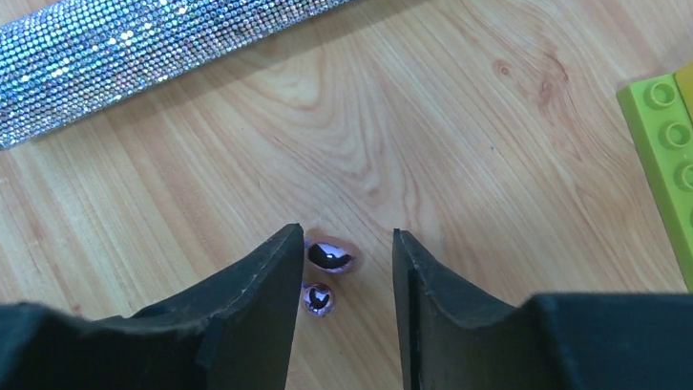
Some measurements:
How far ahead of your fingertips is the silver glitter microphone seen at (x=179, y=11), counting only the way the gripper faces? (Unit: inches) 2.2 inches
is the silver glitter microphone seen at (x=179, y=11) left of the jaws
Reply YES or NO. YES
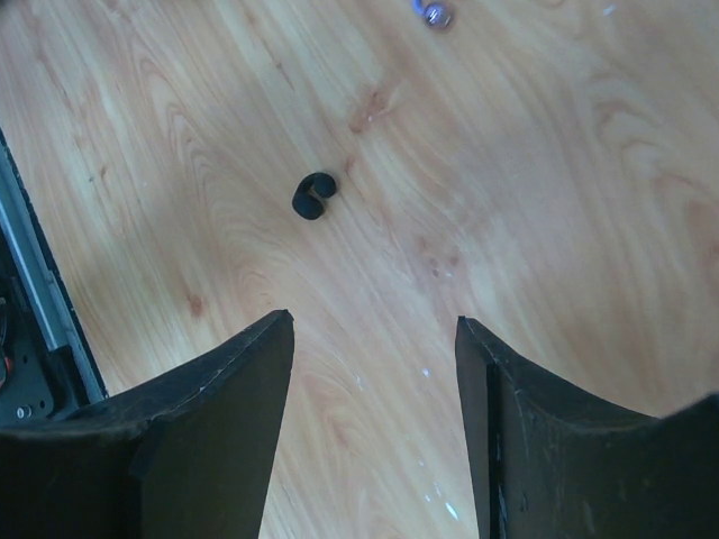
How far ahead of your fingertips is the earbud seen at (x=318, y=180), counting only the way the gripper faces? (Unit: inches) 4.7 inches
is the earbud seen at (x=318, y=180) left of the jaws
Reply YES or NO. YES
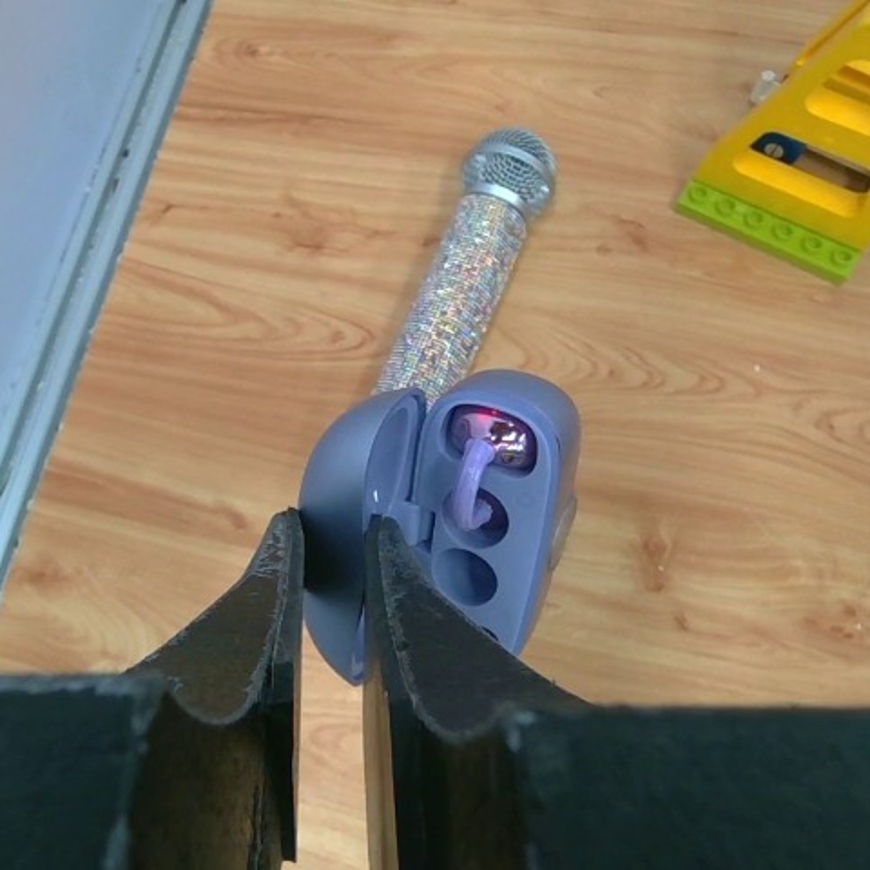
How far ahead of your fingertips is the silver glitter microphone seen at (x=510, y=164), counting only the way the gripper faces? (Unit: inches) 11.3 inches
is the silver glitter microphone seen at (x=510, y=164) left of the jaws
Reply YES or NO. NO
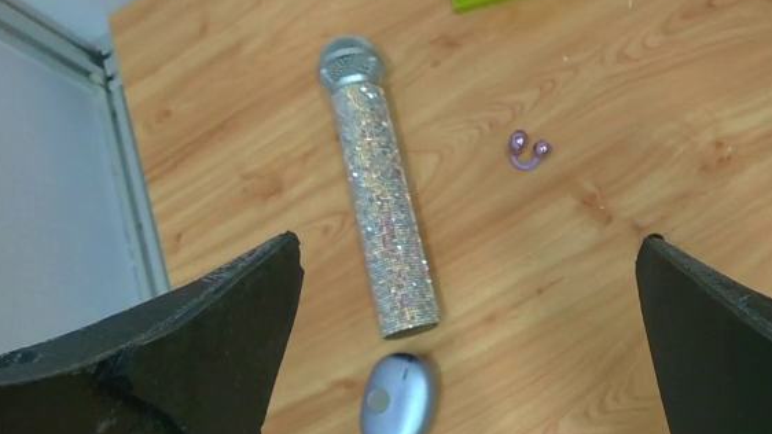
How far ahead of your fingertips is the silver glitter microphone seen at (x=404, y=302), counting only the way the gripper faces? (Unit: inches) 3.9 inches
is the silver glitter microphone seen at (x=404, y=302) left of the jaws
Reply YES or NO. YES
